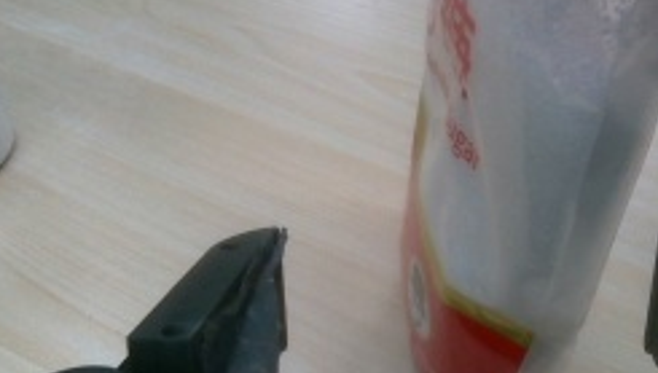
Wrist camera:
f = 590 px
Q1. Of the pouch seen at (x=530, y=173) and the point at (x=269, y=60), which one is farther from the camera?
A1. point at (x=269, y=60)

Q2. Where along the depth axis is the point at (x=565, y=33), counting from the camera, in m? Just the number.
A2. 0.069

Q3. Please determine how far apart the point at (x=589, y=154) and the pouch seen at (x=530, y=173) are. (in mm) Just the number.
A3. 11

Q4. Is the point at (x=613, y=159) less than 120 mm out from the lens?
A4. yes

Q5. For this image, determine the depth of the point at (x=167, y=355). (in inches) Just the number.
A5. 2.7

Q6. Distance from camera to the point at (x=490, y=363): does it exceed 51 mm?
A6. yes

